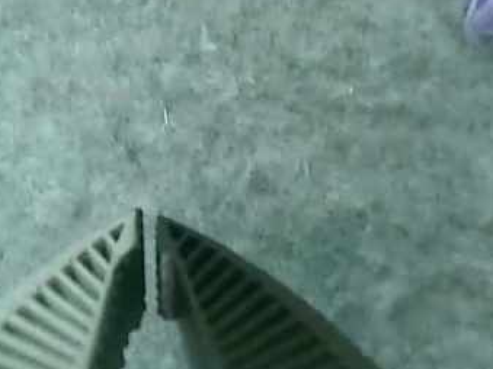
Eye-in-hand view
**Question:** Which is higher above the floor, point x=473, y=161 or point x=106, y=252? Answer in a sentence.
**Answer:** It's point x=106, y=252.

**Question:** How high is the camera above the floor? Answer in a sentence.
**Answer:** The camera is at 17.3 centimeters.

